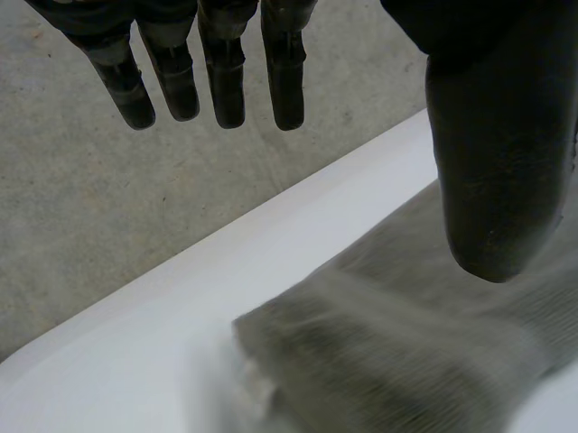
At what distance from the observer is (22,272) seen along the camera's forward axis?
1.835 feet

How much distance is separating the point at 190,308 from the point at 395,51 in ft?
2.34

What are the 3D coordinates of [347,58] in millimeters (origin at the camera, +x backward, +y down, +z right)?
(-757, -347, 123)

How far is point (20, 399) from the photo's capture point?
0.43 m

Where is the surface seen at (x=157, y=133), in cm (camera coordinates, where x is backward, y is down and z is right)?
(-61.8, -15.0, -23.1)

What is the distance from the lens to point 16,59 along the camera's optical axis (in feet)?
1.72

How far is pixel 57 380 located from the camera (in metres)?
0.44

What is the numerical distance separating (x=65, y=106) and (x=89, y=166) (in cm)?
9.7

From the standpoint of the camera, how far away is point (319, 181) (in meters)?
0.69

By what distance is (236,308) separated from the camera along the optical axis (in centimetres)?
40.6

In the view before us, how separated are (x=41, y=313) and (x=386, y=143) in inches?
27.37

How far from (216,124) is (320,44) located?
0.915 feet

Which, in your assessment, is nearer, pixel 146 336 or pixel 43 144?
pixel 146 336

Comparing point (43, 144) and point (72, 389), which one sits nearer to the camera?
point (72, 389)

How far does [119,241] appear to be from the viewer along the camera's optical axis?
2.014 ft

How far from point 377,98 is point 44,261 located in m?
0.73

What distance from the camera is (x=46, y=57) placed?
1.765 ft

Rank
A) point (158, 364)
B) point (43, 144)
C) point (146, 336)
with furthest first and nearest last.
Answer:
1. point (43, 144)
2. point (146, 336)
3. point (158, 364)

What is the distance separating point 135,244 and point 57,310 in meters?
0.16

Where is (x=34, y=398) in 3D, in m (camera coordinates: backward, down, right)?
(-0.417, 0.212, -0.302)

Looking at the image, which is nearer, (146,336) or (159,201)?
(146,336)

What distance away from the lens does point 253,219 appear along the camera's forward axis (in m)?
0.65

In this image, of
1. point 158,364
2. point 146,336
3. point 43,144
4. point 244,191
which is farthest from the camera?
point 244,191
